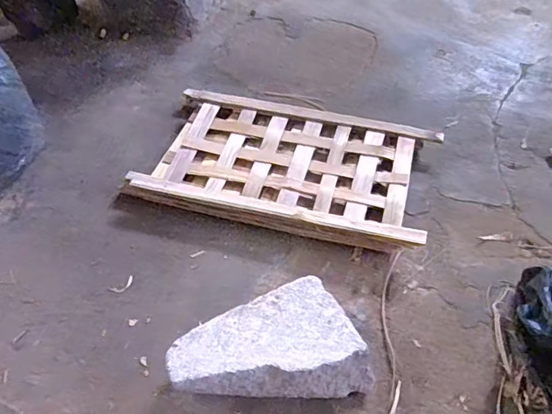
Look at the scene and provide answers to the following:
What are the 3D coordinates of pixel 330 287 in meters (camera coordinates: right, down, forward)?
(0.072, 0.107, 0.614)

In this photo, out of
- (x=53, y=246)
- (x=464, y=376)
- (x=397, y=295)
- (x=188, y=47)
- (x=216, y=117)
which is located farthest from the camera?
(x=188, y=47)

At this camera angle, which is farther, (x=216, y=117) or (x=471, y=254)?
(x=216, y=117)

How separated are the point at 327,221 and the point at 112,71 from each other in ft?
1.776

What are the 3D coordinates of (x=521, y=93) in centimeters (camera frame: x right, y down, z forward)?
(44.6, -20.6, 83.7)

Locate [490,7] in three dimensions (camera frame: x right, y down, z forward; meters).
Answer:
(0.483, -0.449, 1.038)

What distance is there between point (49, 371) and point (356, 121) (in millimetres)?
557

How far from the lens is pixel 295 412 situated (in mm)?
515

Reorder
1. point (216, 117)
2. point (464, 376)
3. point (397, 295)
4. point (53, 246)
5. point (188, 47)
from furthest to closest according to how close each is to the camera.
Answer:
point (188, 47)
point (216, 117)
point (53, 246)
point (397, 295)
point (464, 376)

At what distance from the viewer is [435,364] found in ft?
1.791

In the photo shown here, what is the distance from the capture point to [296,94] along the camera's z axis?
0.866m

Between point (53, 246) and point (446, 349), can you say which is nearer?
point (446, 349)

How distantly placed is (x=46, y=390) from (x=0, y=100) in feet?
1.325

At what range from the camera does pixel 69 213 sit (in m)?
0.710

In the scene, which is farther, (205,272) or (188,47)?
(188,47)

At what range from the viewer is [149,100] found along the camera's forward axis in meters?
0.856

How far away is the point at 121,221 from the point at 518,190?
59.2 centimetres

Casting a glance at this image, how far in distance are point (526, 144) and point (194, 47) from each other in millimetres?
648

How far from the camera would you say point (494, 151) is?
0.748 m

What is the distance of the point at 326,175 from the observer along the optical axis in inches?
26.97

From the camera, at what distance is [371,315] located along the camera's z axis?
0.587 metres

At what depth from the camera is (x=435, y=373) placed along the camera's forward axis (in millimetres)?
539

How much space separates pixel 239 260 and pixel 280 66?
460mm
